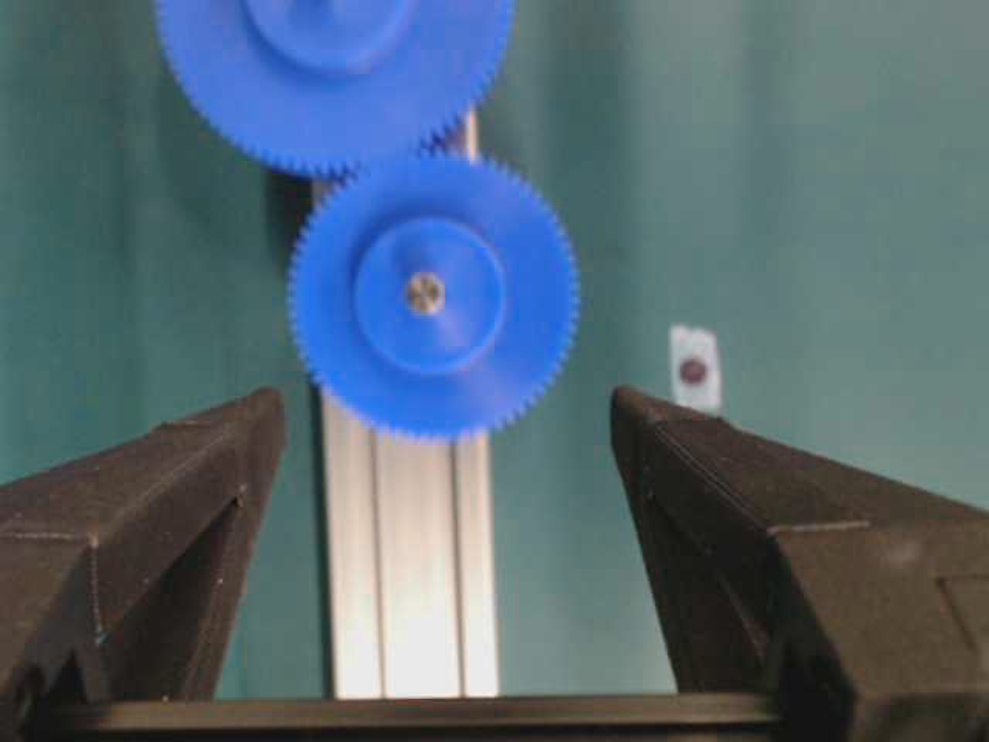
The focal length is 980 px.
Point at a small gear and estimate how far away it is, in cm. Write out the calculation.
Location: (435, 292)
Edges: (294, 263), (574, 329)
Apparent size = sqrt((574 - 294)^2 + (329 - 263)^2) = 288 px
Real size ≈ 10.0 cm
Depth = focal length * real size / apparent size = 980 * 10.0 / 288 = 34.0 cm
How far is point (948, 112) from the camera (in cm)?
38.5
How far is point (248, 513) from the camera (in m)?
0.157
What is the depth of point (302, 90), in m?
0.343
